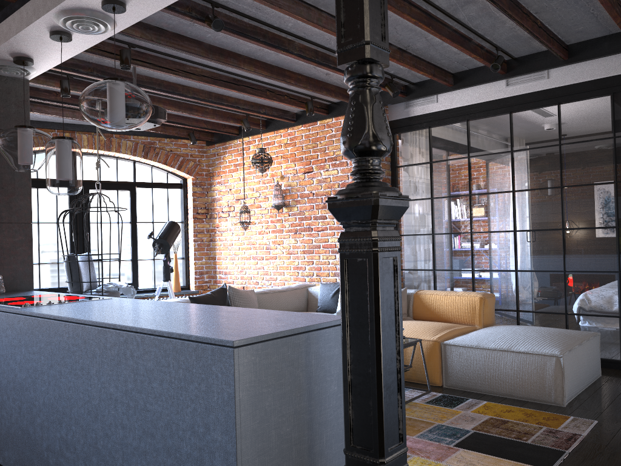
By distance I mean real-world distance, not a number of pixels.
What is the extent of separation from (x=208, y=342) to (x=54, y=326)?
1.09 m

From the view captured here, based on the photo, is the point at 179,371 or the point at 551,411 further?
the point at 551,411

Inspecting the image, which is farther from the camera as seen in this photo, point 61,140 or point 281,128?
point 281,128

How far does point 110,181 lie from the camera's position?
287 inches

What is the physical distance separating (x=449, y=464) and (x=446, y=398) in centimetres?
113

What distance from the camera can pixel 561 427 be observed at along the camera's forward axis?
314cm

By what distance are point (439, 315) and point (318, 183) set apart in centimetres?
225

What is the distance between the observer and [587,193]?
465 cm

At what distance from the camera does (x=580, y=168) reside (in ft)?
15.4

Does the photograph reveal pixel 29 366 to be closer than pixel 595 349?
Yes

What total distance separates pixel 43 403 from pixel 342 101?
14.9 ft

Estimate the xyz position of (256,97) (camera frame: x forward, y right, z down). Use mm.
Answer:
(5843, -590, -1504)

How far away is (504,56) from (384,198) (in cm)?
378

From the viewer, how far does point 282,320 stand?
6.65 feet

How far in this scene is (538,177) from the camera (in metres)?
4.91

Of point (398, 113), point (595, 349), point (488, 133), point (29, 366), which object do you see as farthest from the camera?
point (398, 113)

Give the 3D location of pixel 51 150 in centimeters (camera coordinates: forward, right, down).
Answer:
(309, -149, -49)

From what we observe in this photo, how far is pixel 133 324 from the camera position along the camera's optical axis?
2.03 meters

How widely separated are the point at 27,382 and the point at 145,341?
108cm

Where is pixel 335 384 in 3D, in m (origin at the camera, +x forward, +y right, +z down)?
(1.97, 0.09, 0.54)

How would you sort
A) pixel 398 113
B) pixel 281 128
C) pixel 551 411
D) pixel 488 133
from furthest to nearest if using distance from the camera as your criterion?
pixel 281 128
pixel 398 113
pixel 488 133
pixel 551 411

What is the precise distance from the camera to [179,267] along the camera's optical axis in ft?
145

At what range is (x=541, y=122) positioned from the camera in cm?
489
